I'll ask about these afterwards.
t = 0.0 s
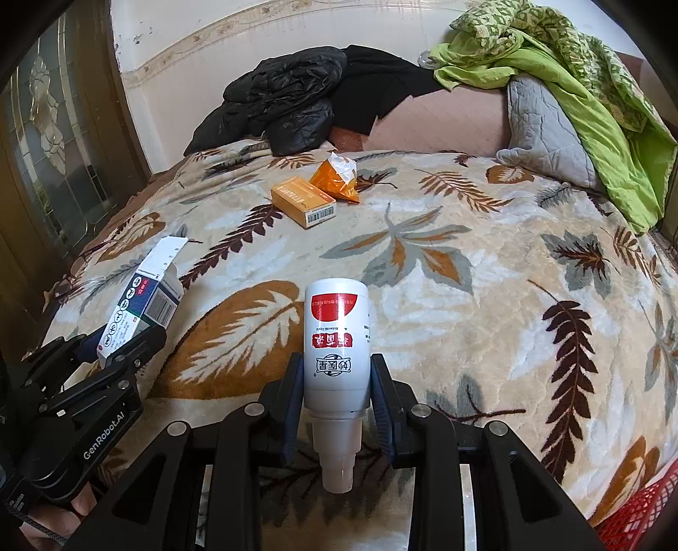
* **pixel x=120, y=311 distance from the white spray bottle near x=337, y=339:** 15.7 centimetres
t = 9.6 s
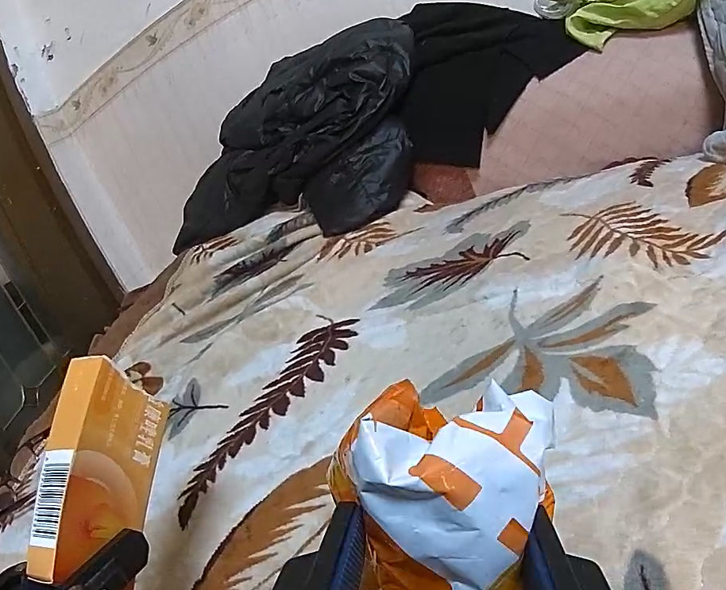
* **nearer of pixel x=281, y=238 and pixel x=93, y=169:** pixel x=281, y=238
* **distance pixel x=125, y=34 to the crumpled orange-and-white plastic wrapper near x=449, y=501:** 128.9 centimetres
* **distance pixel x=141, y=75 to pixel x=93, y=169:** 30.7 centimetres
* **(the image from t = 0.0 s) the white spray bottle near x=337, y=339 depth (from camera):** 10.3 centimetres
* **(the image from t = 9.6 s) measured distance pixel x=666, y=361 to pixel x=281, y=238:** 58.7 centimetres
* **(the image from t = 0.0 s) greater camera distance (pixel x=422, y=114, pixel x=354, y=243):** pixel x=422, y=114
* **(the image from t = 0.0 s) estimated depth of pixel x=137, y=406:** 9.2 centimetres
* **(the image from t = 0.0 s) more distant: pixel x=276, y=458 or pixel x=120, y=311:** pixel x=120, y=311
